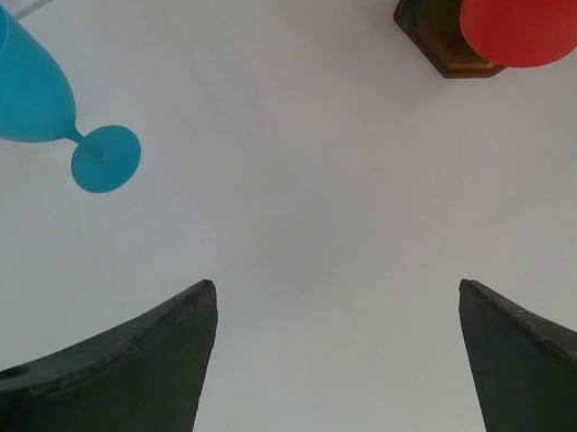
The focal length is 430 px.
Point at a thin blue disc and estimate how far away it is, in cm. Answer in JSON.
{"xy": [100, 173], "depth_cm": 42.9}
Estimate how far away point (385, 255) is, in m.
0.377
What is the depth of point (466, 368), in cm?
34.4
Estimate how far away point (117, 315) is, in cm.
38.9
